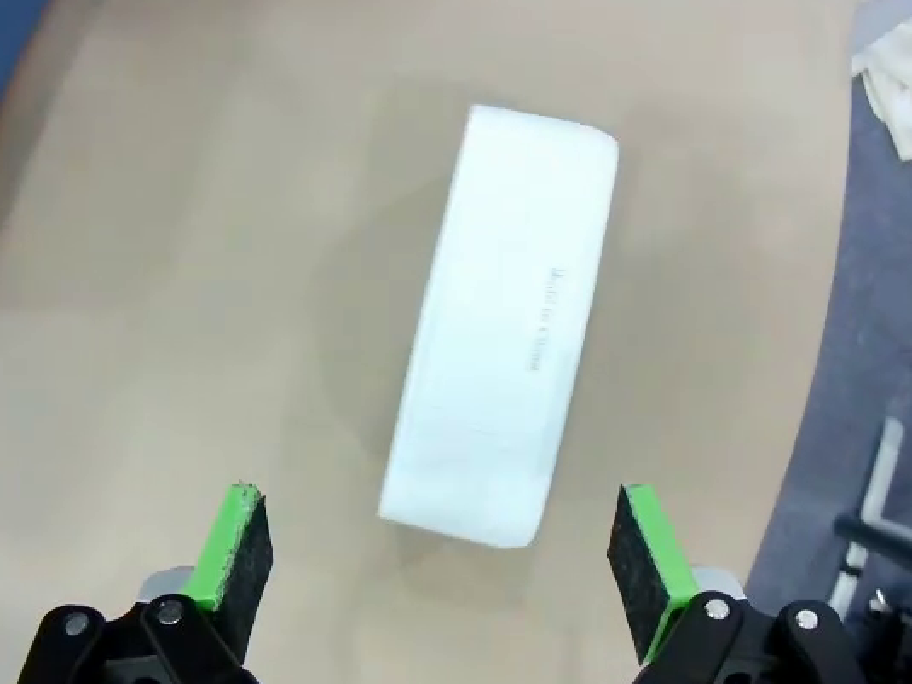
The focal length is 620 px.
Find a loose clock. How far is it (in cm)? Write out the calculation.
Position in the image: (503, 324)
Endpoints: (454, 536), (549, 119)
Size in pixels = sqrt((549 - 454)^2 + (536 - 119)^2) = 428 px
Physical size: about 13.2 cm
Distance = focal length * physical size / size in pixels = 620 * 13.2 / 428 = 19.1 cm
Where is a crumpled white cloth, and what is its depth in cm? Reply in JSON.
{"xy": [911, 43], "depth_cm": 99.8}
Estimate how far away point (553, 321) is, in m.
0.176
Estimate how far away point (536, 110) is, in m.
0.255
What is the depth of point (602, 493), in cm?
24.9
